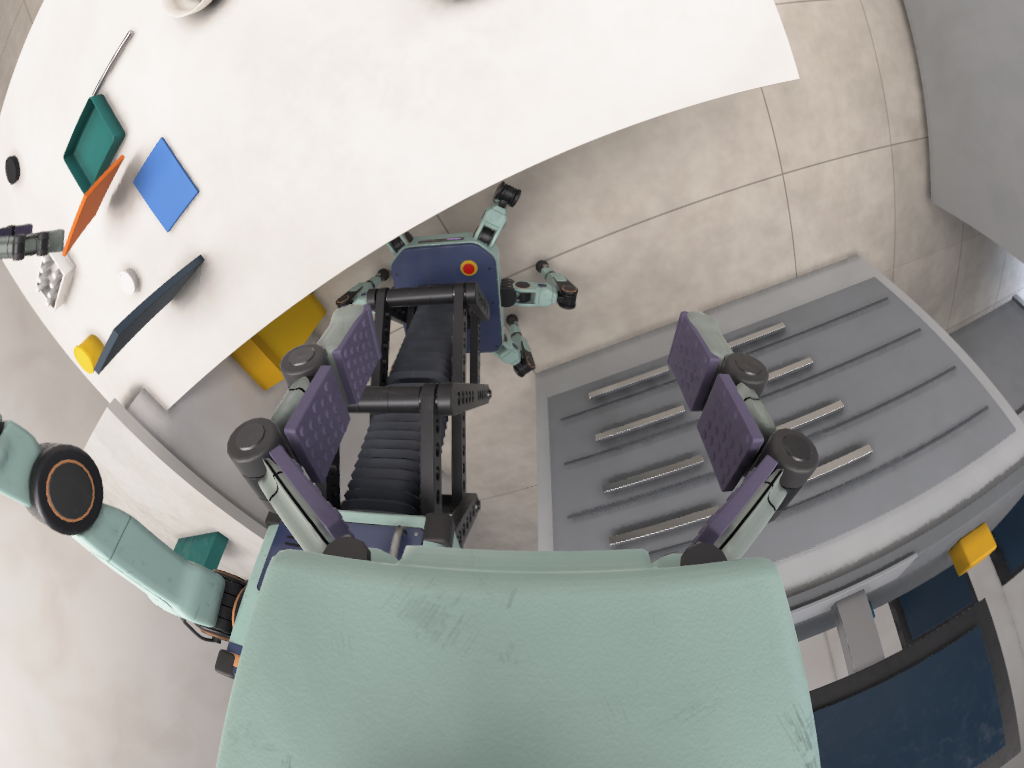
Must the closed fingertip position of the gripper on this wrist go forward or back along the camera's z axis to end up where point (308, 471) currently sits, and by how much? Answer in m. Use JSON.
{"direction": "back", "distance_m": 0.041}

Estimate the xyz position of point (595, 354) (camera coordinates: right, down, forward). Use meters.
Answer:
(0.338, -0.119, 1.614)

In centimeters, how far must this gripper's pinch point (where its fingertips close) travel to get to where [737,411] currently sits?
7.5

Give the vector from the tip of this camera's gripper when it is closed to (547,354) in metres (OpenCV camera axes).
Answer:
(0.140, -0.102, 1.511)

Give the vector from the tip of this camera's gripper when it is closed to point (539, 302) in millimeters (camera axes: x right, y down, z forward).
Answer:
(78, -226, 1061)

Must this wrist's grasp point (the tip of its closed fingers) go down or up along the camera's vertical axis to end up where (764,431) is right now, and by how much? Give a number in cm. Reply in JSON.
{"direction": "down", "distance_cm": 3.1}

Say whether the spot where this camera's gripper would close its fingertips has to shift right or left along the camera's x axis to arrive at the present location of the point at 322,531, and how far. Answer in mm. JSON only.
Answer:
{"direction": "left", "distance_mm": 42}

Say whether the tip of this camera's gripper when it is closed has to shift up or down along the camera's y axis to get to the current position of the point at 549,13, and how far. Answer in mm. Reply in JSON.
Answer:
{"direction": "up", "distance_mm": 450}

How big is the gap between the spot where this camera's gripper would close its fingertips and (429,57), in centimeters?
49.8

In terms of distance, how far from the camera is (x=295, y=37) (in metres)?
0.360

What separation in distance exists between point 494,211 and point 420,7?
0.671 meters

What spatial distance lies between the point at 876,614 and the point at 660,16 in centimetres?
328.9

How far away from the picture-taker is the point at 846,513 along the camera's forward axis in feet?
2.336

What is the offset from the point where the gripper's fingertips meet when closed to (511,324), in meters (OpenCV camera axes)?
(-0.007, -0.202, 1.351)

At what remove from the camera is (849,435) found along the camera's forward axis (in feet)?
2.727

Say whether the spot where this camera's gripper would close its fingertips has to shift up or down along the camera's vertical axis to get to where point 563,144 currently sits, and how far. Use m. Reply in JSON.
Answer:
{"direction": "up", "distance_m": 0.307}

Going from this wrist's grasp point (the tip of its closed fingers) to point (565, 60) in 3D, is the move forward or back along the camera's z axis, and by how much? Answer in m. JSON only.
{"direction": "forward", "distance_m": 0.264}

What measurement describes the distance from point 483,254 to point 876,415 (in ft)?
3.987

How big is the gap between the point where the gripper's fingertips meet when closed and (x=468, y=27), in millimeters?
500

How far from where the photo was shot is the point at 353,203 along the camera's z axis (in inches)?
21.25
